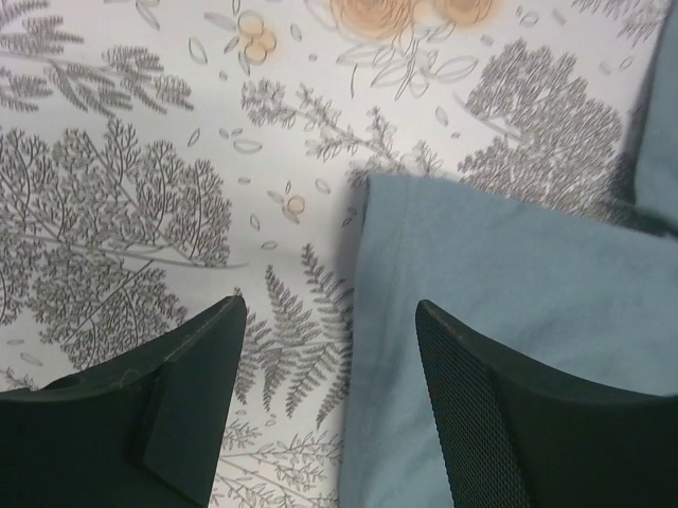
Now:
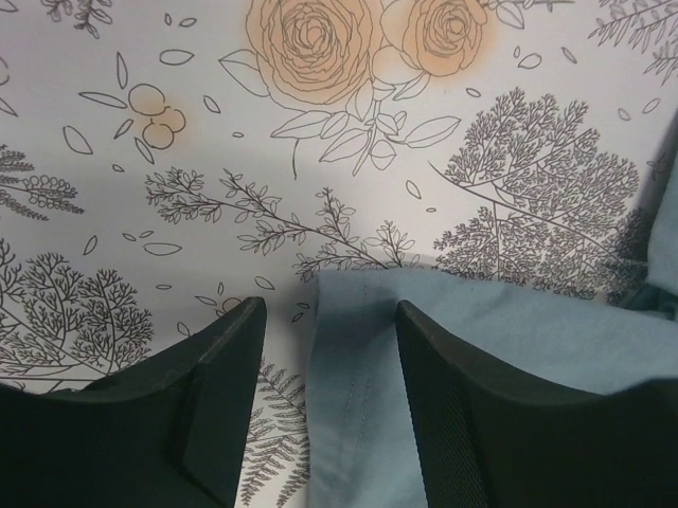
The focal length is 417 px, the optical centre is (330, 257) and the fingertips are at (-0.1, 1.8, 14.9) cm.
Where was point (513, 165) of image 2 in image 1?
[519, 103]
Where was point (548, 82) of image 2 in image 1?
[544, 36]
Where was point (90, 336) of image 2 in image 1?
[181, 219]
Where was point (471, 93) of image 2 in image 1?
[486, 40]
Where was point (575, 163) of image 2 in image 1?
[569, 106]
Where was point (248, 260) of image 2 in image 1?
[312, 164]
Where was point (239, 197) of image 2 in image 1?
[310, 108]
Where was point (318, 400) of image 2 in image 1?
[361, 309]
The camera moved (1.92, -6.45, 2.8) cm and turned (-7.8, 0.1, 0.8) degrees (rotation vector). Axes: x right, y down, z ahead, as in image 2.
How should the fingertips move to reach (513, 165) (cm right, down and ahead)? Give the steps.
Same point in image 1: (519, 103)
Lens distortion: small
Corrected for the turn = (519, 103) rotated by (7.8, -0.1, -0.8) degrees = (527, 32)
Shift in y = 32 - 165 = -133 px
Pixels from centre = 32 - 257 = -225 px
Depth = (focal length · move down - pixels from centre · move ahead) / shift = (417 · (-6.45) - (-225) · 2.8) / (-133) = (-2689.65 - (-630)) / (-133) = -2059.65 / (-133) = 15.5 cm
Right of the camera = (x - centre x) · depth / focal length = (513 - 330) · 15.5 / 417 = 6.8 cm
Down from the camera = (y - centre y) · depth / focal length = (165 - 257) · 15.5 / 417 = -3.4 cm
Offset = (right, down, depth) - fingertips = (6.8, -3.4, 15.5) - (-0.1, 1.8, 14.9) = (6.9, -5.2, 0.6) cm
Between the fingers? no
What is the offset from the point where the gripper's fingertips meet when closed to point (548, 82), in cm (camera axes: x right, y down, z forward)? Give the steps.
Same point in image 1: (544, 36)
Lens distortion: small
Corrected for the turn = (544, 36) rotated by (7.8, -0.1, -0.8) degrees = (558, -46)
Shift in y = -46 - 82 = -128 px
Pixels from centre = -46 - 257 = -303 px
Depth = (focal length · move down - pixels from centre · move ahead) / shift = (417 · (-6.45) - (-303) · 2.8) / (-128) = (-2689.65 - (-848.4)) / (-128) = -1841.25 / (-128) = 14.4 cm
Right of the camera ≈ 7.6 cm
Down from the camera ≈ -6.2 cm
Offset = (right, down, depth) - fingertips = (7.6, -6.2, 14.4) - (-0.1, 1.8, 14.9) = (7.7, -8.0, -0.5) cm
Between the fingers? no
